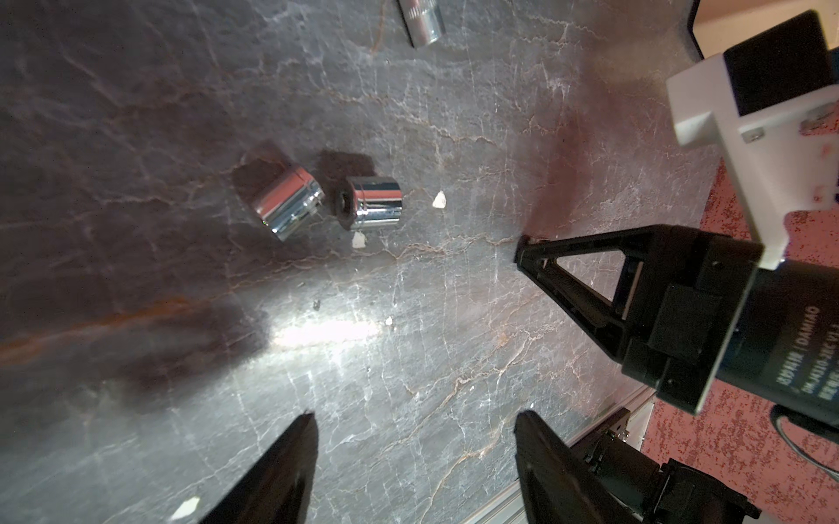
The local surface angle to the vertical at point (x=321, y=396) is 90 deg.
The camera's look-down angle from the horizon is 50 deg.
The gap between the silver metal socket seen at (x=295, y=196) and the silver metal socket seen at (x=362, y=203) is 10 mm.
